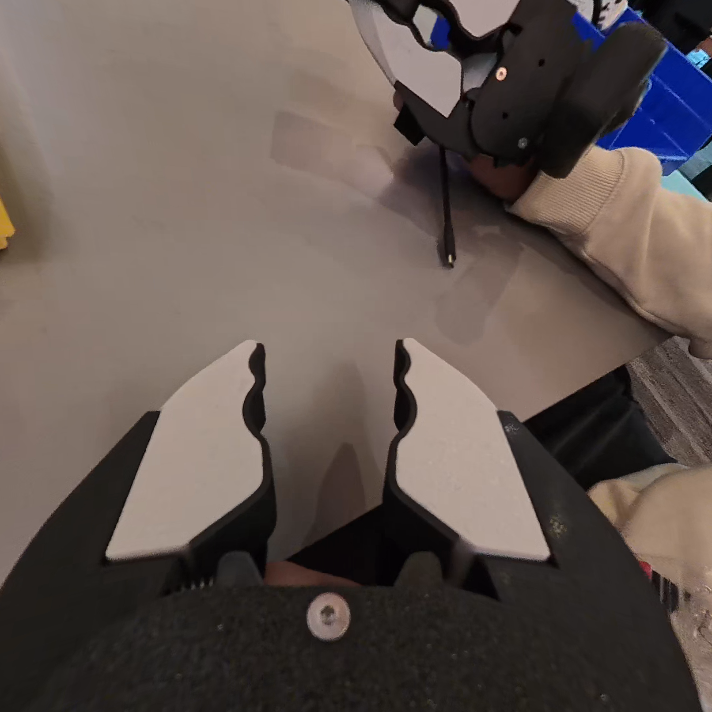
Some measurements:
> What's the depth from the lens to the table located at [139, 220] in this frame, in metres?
It's roughly 0.187 m from the lens.
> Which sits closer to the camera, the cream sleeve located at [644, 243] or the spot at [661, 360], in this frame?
The cream sleeve located at [644, 243] is closest.
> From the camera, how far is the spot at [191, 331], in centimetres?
Around 16.9 cm.
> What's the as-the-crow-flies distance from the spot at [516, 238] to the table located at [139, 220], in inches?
~11.5 in
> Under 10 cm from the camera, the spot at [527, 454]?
yes
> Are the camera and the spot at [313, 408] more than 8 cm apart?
yes
